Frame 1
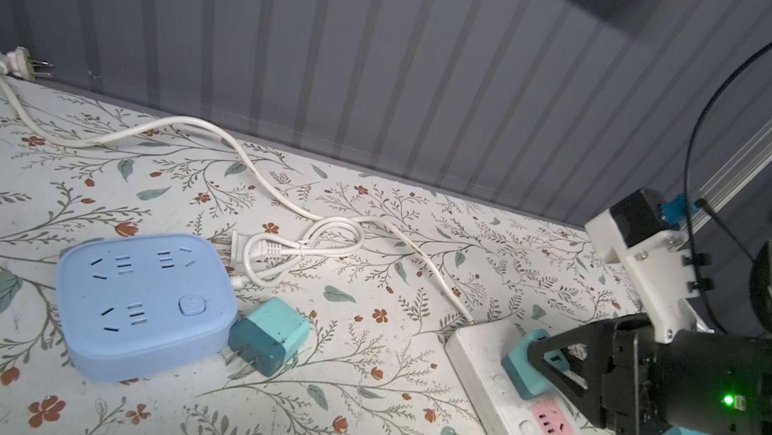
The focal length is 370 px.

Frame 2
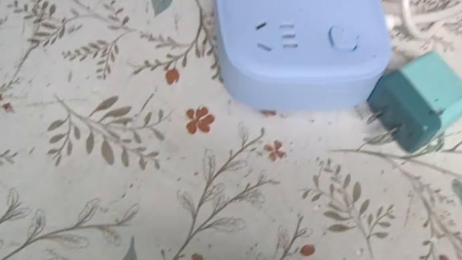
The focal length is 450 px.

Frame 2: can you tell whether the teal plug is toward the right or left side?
right

